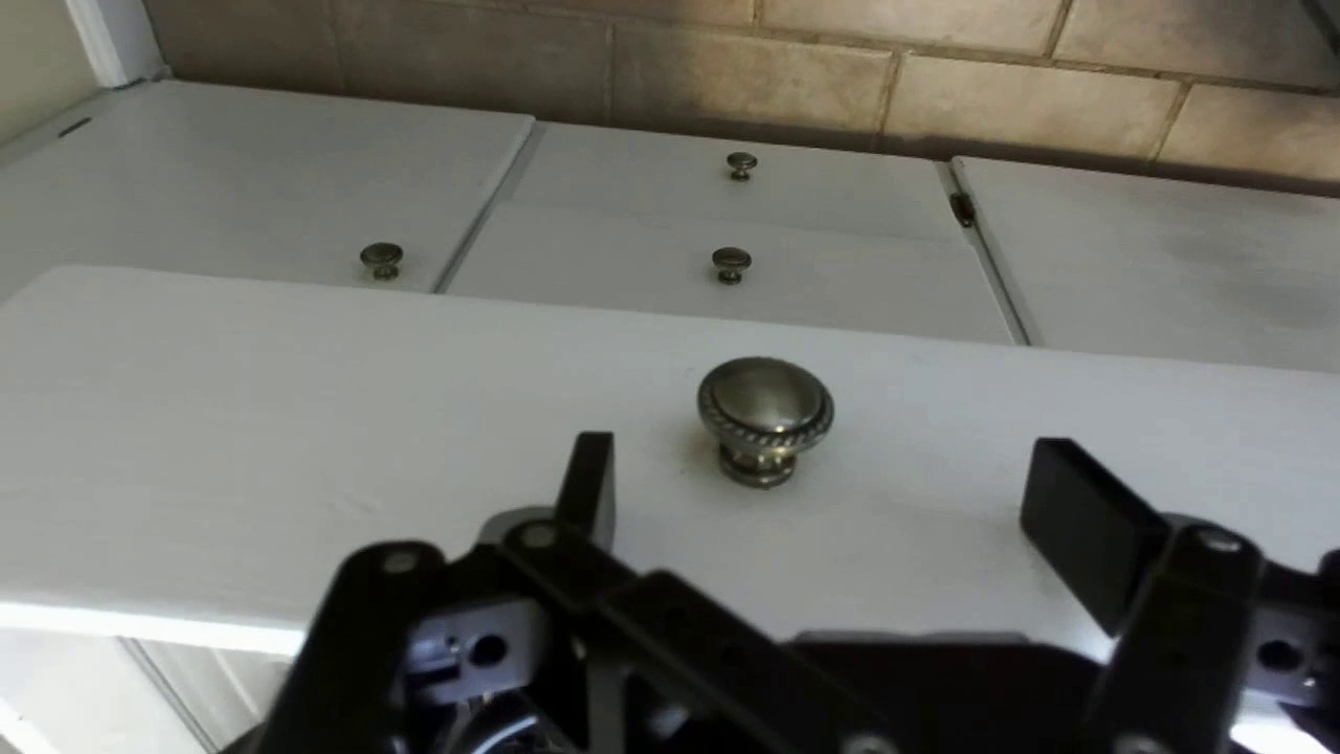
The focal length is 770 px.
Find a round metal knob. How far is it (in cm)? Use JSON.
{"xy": [733, 260], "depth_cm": 56.8}
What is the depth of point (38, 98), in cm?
74.8
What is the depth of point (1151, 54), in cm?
78.5
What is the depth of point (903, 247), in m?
0.639
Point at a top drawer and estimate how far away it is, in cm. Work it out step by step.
Location: (611, 171)
Opposite edges: (529, 163), (949, 204)
Size in pixels = sqrt((949 - 529)^2 + (204 - 163)^2) = 422 px
Physical size ≈ 40.1 cm
Distance from the camera = focal length * physical size / size in pixels = 770 * 40.1 / 422 = 73.2 cm
